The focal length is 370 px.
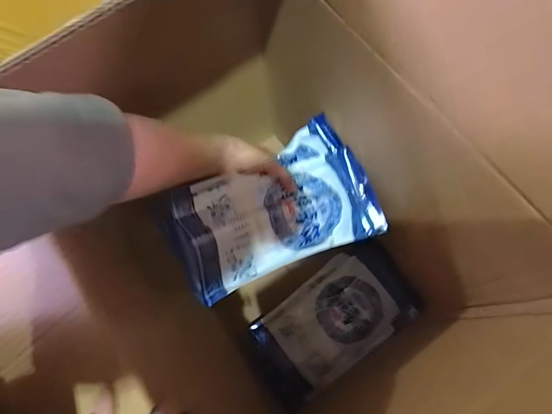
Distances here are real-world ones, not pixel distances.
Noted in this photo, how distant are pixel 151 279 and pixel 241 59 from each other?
0.38 m

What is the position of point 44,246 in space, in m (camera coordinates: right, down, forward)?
(-0.196, 0.033, 0.312)

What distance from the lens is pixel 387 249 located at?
29.24 inches

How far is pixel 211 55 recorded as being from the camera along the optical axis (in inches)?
23.06

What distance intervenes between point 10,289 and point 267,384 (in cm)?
52.5

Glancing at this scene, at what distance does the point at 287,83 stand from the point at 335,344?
514 mm

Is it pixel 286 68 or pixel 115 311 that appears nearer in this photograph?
pixel 115 311

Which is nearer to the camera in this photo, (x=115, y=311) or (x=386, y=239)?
(x=115, y=311)

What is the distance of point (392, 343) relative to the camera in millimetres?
726

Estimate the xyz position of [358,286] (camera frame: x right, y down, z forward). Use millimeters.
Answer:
(164, 157, 728)

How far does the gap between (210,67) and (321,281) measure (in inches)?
17.99

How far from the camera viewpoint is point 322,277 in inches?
29.78

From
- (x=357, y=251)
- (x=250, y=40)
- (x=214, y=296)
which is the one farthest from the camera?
(x=357, y=251)

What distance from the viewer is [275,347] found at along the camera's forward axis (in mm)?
714

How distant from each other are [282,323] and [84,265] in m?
0.38

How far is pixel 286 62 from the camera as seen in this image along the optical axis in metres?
0.67

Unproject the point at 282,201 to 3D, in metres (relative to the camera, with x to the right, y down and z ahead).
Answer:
(0.010, -0.008, 0.518)

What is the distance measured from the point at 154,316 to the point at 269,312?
279 millimetres

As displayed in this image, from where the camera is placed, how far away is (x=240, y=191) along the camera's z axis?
498 millimetres

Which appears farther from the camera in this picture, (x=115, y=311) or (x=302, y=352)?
(x=302, y=352)

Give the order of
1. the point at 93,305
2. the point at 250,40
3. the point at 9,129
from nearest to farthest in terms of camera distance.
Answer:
the point at 9,129, the point at 93,305, the point at 250,40

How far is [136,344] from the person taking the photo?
1.753 feet

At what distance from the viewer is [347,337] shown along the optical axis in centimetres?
71.8
